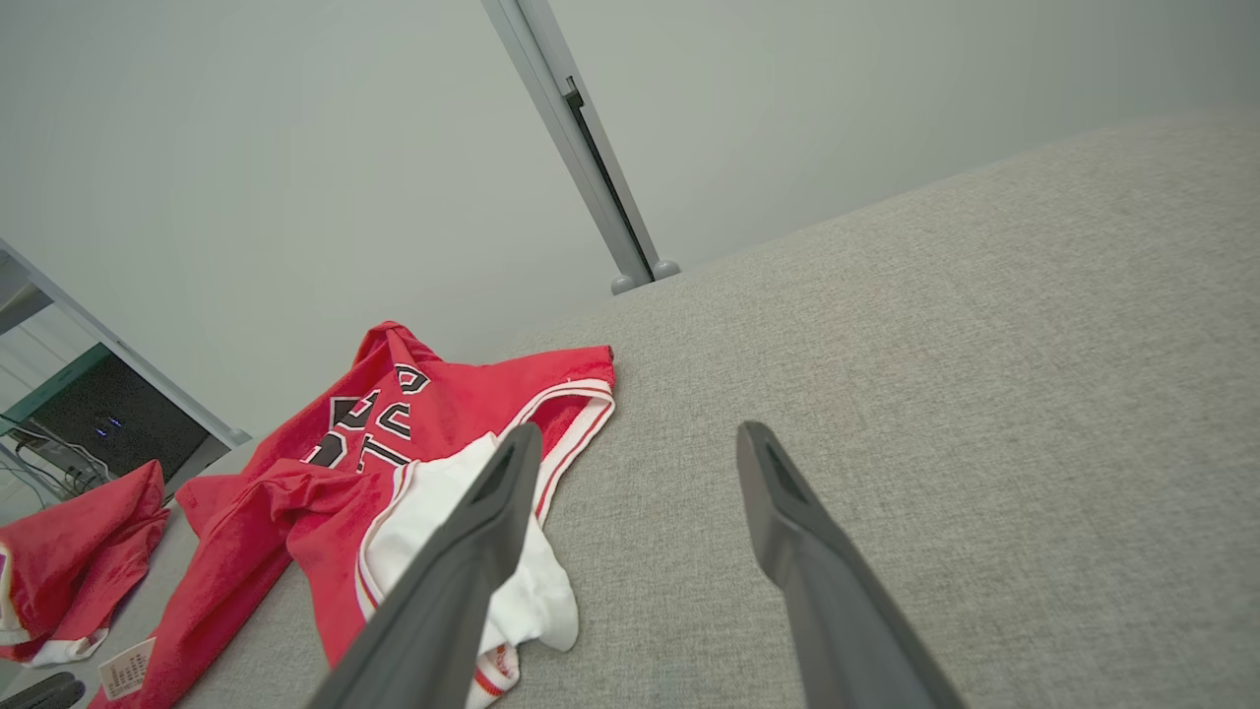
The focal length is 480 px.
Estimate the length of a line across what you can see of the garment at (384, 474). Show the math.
Actual size ~ 27.0 cm
Edge pixels: (153, 633), (567, 350)
Apparent size = sqrt((567 - 153)**2 + (633 - 350)**2) = 501 px
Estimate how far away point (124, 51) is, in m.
0.581
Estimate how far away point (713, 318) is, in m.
0.304
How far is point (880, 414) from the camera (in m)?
0.191
